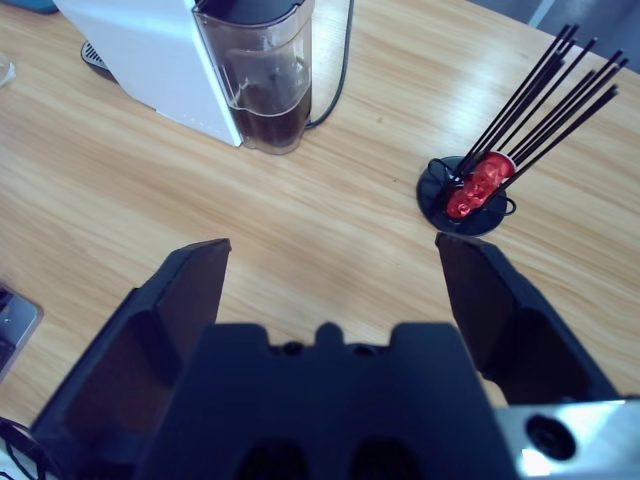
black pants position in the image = black pants not visible
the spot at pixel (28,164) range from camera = 14 in
